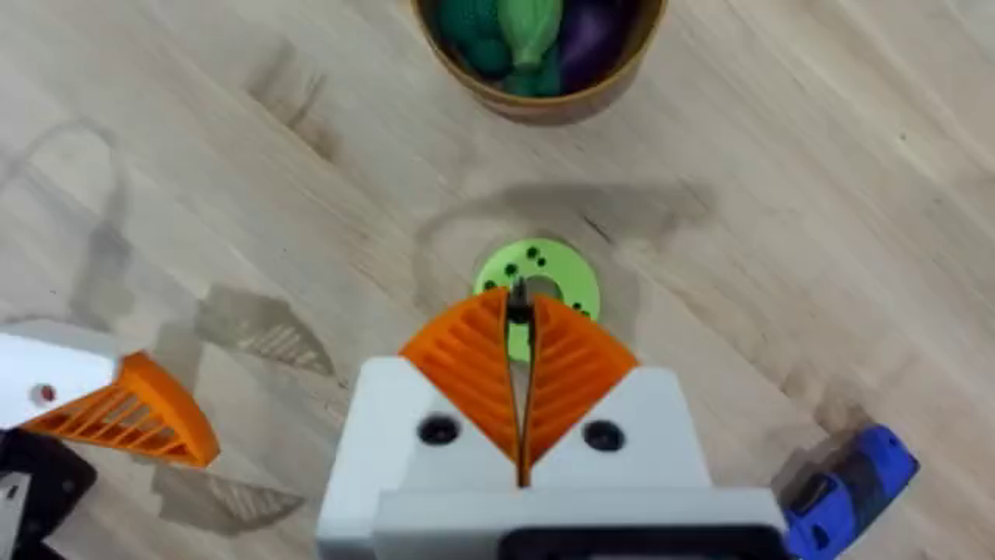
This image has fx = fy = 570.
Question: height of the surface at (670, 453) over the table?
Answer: It's 321 millimetres up.

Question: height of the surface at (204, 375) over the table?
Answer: Its height is 0 millimetres.

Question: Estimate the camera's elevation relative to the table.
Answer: It's 418 millimetres up.

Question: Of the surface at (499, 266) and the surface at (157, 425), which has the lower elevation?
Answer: The surface at (499, 266) is lower.

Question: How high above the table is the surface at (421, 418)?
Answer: Its height is 312 millimetres.

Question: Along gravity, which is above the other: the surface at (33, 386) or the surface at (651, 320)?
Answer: The surface at (33, 386) is higher.

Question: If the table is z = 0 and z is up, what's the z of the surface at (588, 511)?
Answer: Its height is 337 millimetres.

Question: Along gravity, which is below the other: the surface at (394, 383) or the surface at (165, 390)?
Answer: The surface at (165, 390) is lower.

